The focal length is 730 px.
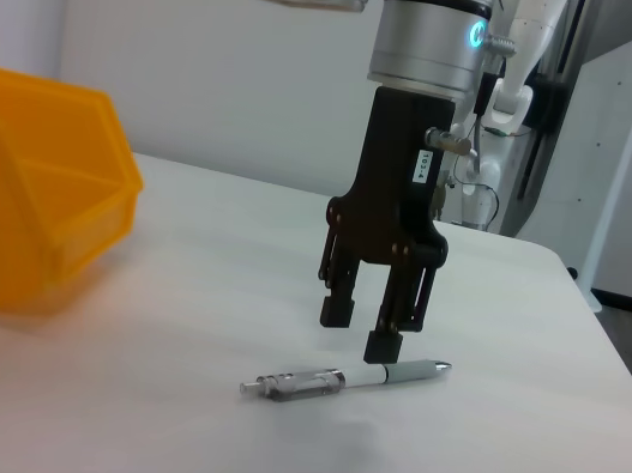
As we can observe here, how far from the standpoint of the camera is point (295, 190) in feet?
2.742

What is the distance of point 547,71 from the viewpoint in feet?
6.637

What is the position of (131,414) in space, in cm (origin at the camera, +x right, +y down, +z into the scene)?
(-9.5, 9.2, 37.8)

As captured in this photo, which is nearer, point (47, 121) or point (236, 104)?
point (47, 121)

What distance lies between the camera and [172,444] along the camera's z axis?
0.361 m

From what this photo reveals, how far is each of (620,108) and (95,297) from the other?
1.747 m

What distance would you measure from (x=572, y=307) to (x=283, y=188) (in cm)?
34.0

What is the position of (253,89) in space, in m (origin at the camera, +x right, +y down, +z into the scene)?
(-0.073, -0.173, 0.850)

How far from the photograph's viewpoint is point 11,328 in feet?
1.417

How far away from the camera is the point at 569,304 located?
66.1cm

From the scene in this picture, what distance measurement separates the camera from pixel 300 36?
2.705ft

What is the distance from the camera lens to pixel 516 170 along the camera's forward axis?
6.841ft

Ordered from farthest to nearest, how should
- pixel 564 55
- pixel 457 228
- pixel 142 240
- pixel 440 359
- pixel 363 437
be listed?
pixel 564 55 > pixel 457 228 > pixel 142 240 > pixel 440 359 > pixel 363 437

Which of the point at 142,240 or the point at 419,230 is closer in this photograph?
the point at 419,230

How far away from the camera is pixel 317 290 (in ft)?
1.894

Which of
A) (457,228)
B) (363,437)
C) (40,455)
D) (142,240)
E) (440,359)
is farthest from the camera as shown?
(457,228)

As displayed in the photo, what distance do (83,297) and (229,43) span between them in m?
0.442

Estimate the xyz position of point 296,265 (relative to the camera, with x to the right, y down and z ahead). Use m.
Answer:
(-0.016, 0.024, 0.618)

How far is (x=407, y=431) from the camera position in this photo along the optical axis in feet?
1.361

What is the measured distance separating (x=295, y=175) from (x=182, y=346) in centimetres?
44.9

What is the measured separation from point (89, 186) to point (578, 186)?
1.729 m

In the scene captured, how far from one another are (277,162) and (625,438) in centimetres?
52.1

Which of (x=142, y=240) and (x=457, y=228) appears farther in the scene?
(x=457, y=228)
